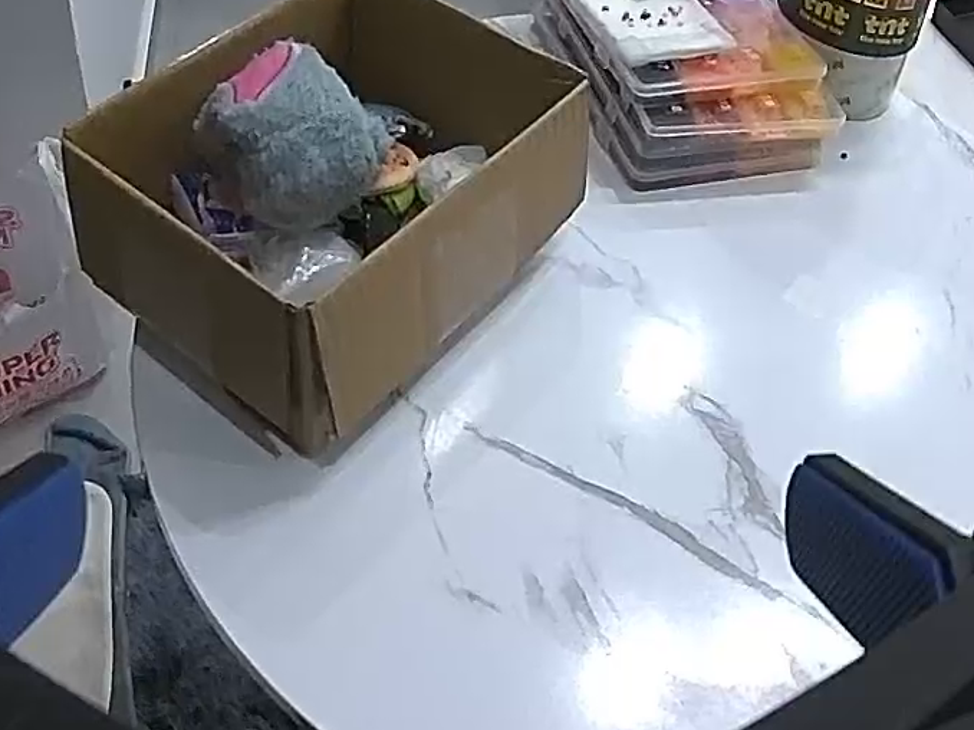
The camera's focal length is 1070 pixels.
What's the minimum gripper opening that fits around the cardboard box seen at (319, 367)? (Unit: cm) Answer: Maybe 18.5 centimeters.
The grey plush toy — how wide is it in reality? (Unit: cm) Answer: I'd estimate 6.6 centimeters.
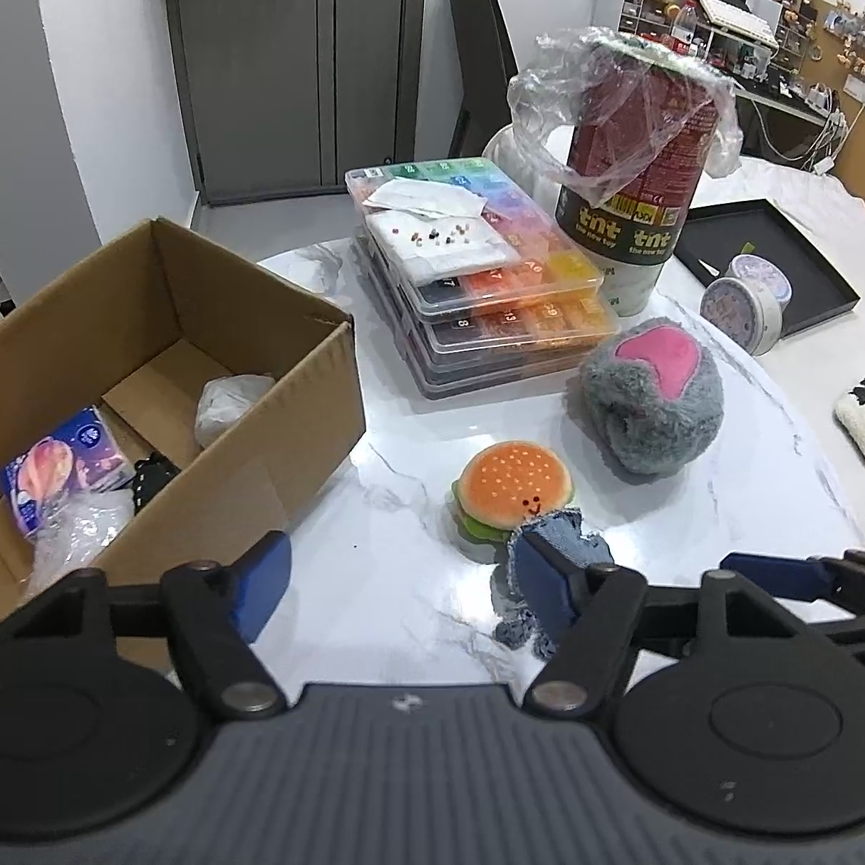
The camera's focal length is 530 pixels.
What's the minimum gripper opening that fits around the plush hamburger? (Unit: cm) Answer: Maybe 6.0 centimeters.
